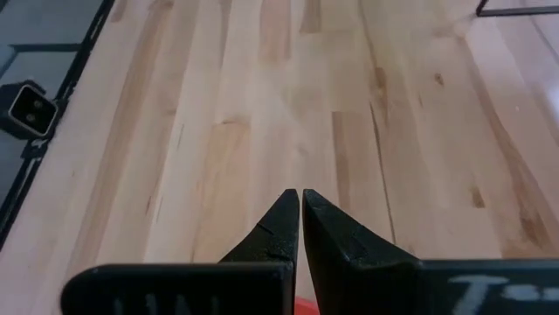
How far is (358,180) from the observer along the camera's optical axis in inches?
10.85

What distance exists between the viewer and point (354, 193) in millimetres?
270

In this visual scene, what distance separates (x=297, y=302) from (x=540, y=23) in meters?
0.447

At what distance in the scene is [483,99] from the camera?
0.311 metres

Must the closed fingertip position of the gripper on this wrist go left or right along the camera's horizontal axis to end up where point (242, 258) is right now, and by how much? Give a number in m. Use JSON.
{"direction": "left", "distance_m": 0.018}

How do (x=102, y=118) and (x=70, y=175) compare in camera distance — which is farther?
(x=102, y=118)

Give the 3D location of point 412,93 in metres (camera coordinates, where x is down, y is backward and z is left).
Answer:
(-0.075, -0.321, -0.152)

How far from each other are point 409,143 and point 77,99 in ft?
1.288

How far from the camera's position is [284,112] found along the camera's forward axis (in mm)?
320

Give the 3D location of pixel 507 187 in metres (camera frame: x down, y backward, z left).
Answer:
(0.026, -0.262, -0.213)

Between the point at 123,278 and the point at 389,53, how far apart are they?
383 millimetres

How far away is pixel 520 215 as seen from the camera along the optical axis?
0.249 m

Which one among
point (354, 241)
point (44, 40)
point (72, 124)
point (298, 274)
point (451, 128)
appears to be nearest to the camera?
point (354, 241)

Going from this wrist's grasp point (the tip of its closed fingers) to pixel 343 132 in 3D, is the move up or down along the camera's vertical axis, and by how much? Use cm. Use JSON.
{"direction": "up", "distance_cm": 4.7}

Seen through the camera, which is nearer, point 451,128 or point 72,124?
point 451,128

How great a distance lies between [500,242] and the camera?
24.0cm

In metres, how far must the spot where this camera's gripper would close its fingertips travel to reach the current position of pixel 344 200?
0.167

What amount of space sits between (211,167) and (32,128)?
19.6cm

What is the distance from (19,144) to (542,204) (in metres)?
0.536

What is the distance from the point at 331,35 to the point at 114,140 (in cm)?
29.6

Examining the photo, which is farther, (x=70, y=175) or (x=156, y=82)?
(x=156, y=82)

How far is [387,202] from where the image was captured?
0.263m

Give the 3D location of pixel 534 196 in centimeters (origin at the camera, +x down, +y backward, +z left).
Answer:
(3.3, -25.6, -23.2)

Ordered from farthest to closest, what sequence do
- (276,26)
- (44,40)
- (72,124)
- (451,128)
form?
1. (44,40)
2. (276,26)
3. (72,124)
4. (451,128)

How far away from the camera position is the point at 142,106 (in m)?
0.338

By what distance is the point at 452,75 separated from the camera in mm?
329

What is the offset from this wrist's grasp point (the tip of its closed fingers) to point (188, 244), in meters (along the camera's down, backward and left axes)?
(0.058, -0.148, 0.092)
